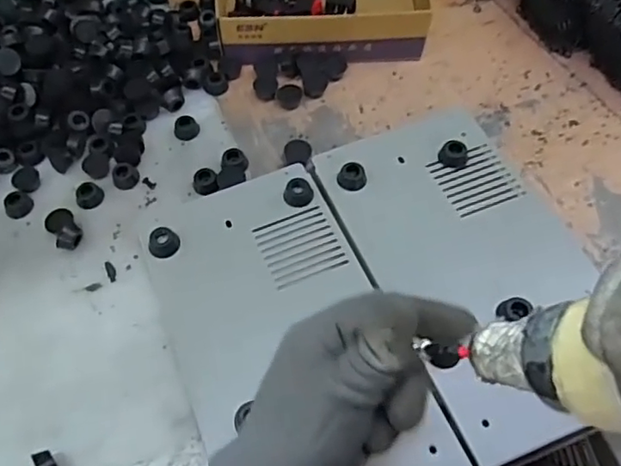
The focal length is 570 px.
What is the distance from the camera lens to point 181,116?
0.525 metres

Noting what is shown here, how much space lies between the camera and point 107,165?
512mm

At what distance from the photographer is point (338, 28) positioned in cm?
55.2

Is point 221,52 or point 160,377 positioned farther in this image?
point 221,52

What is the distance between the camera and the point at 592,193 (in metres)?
0.500

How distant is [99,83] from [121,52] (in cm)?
4.2

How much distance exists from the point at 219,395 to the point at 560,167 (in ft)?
1.142

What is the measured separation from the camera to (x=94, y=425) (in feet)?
1.328

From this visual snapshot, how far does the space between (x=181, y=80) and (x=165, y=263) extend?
19.6cm

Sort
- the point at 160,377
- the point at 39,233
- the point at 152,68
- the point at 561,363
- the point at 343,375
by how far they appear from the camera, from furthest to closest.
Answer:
the point at 152,68 → the point at 39,233 → the point at 160,377 → the point at 343,375 → the point at 561,363

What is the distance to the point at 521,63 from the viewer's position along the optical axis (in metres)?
0.576

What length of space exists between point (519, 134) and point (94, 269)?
0.396 metres

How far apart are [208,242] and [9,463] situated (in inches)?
8.33

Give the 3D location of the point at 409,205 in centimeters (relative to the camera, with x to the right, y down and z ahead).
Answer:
(8.0, -2.3, 47.5)

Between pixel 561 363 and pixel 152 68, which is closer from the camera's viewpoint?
pixel 561 363

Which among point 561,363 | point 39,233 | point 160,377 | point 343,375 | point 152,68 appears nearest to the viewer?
point 561,363

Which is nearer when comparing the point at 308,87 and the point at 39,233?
the point at 39,233

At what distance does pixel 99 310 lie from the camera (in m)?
0.444

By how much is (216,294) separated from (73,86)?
255 mm

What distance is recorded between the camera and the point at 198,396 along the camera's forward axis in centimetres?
40.7

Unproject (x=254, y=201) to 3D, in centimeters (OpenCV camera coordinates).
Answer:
(-4.9, -2.7, 47.9)

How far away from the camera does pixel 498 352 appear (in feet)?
0.724

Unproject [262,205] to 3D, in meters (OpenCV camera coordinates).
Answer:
(-0.041, -0.023, 0.475)
